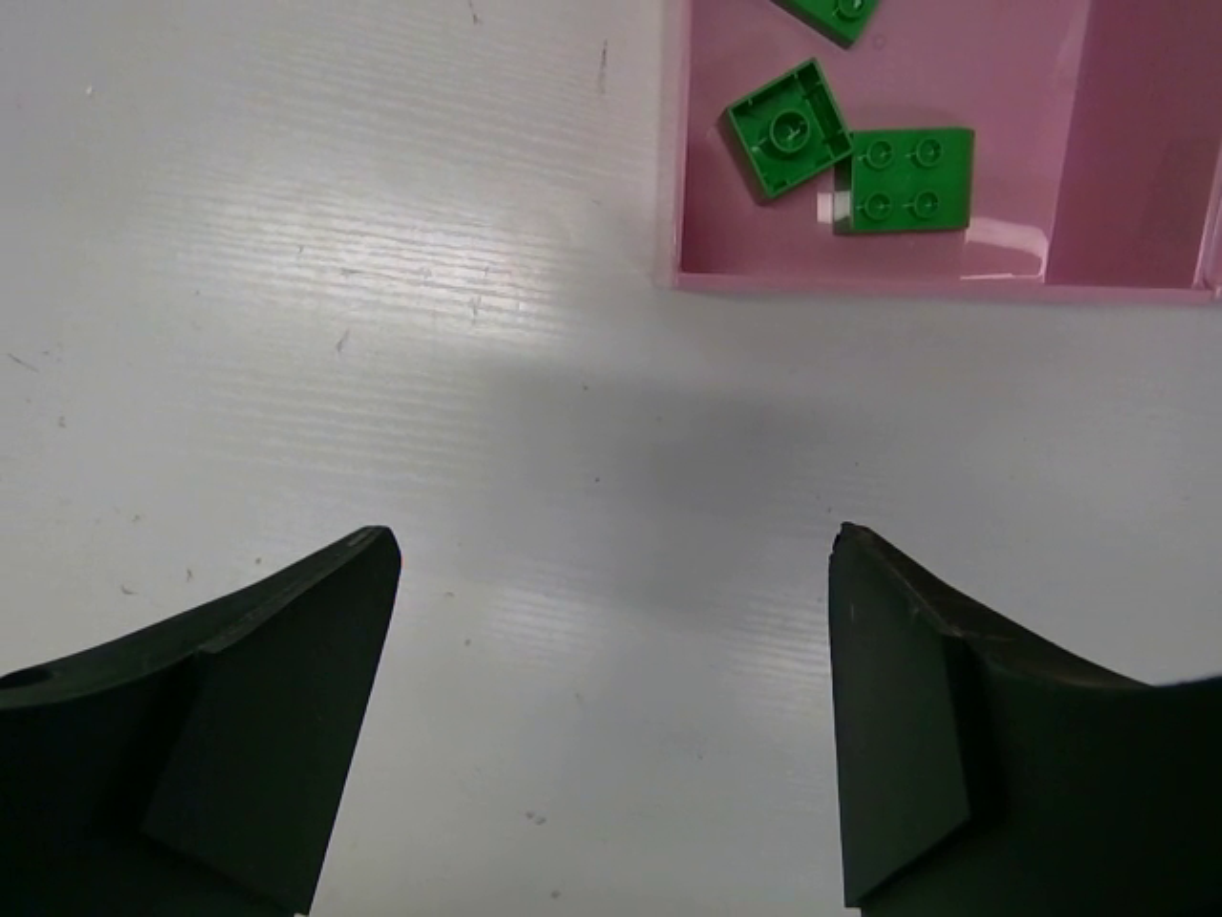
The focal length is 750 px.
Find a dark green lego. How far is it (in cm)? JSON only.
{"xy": [905, 180], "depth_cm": 24.5}
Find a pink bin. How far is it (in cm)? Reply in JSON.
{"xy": [1089, 96], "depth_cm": 25.1}
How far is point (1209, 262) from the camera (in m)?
0.205
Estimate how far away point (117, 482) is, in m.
0.282
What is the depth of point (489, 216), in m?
0.265
